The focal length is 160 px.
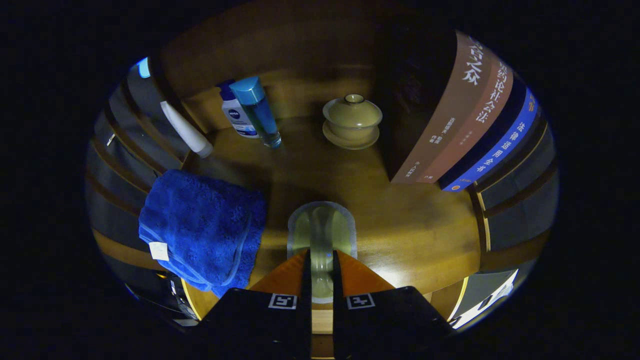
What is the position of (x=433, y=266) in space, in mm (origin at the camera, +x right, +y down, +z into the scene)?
(146, 122, 155)

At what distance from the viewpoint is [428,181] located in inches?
7.99

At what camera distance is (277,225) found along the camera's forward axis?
0.199m

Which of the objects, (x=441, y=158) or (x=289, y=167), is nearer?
(x=441, y=158)

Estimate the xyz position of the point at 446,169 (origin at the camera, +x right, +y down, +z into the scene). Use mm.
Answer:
(158, -25, 167)

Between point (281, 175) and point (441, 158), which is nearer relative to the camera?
point (441, 158)

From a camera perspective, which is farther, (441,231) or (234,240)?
(441,231)

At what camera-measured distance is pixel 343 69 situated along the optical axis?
0.585ft

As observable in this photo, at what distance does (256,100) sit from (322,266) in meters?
0.215

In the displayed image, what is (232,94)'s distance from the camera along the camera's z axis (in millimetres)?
168

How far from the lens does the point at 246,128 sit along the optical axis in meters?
0.242

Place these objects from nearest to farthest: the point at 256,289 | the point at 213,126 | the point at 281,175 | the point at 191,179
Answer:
the point at 256,289 → the point at 191,179 → the point at 281,175 → the point at 213,126

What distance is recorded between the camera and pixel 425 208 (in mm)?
194

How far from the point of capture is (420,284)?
0.482 feet

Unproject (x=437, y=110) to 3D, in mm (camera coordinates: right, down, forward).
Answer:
(85, -65, 88)

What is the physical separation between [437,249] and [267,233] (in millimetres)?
228

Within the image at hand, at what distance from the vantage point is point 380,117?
0.195 m

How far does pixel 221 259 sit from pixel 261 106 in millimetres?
212

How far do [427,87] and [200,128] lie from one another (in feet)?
1.424

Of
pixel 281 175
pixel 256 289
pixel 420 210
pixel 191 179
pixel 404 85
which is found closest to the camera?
pixel 256 289

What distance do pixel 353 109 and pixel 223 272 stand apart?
27.2cm

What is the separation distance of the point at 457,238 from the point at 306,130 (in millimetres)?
316

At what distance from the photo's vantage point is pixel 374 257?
0.173 meters
